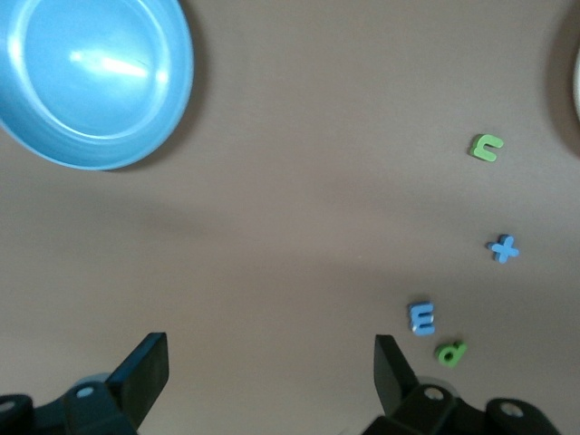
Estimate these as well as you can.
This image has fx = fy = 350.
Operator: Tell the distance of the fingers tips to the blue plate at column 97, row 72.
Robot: 0.309m
